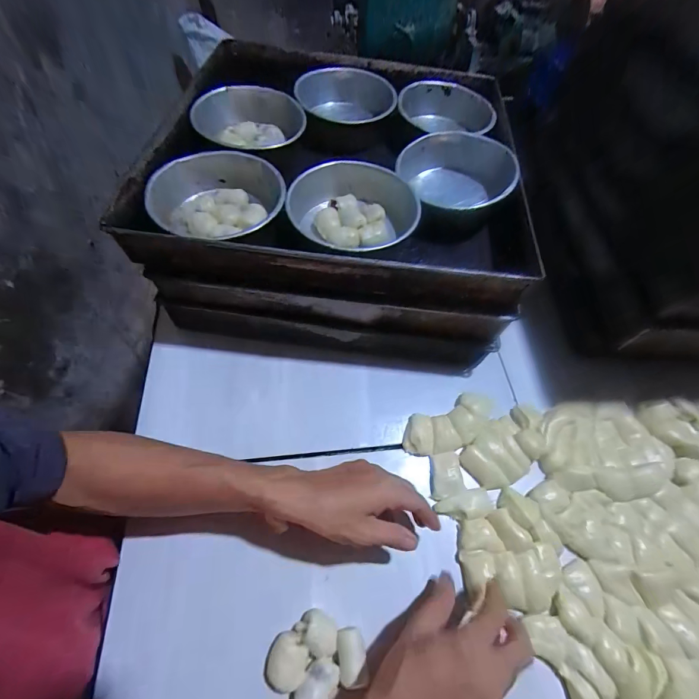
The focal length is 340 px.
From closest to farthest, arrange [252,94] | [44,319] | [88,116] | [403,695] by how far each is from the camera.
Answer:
[403,695]
[252,94]
[44,319]
[88,116]

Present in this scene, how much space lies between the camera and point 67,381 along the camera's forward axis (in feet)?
2.487

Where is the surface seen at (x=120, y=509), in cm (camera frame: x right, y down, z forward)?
(-20.3, 14.2, 30.0)

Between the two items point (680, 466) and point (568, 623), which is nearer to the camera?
point (568, 623)

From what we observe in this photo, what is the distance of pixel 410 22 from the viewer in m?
2.097

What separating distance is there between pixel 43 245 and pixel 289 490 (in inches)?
31.91

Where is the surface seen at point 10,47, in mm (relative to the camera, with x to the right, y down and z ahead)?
(-681, -607, 678)

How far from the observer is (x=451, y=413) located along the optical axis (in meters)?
0.444

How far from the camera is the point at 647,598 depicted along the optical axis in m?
0.348

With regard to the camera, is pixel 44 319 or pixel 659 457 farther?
pixel 44 319

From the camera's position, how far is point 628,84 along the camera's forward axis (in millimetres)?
408

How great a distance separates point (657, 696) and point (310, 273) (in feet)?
1.708

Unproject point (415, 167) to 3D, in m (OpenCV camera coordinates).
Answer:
(0.098, -0.273, 0.505)

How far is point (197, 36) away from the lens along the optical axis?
139.1 cm

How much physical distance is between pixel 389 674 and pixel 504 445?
259mm

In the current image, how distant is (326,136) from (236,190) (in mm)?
173

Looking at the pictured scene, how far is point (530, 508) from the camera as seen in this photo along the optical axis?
0.389 meters

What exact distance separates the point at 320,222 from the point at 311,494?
0.324m

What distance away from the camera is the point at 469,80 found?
553mm

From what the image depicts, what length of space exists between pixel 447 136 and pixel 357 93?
0.744 ft

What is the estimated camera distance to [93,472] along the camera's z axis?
28.7cm

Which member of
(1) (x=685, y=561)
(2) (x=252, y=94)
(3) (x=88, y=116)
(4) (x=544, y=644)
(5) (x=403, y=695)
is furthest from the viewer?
(3) (x=88, y=116)

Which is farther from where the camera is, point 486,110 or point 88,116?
point 88,116
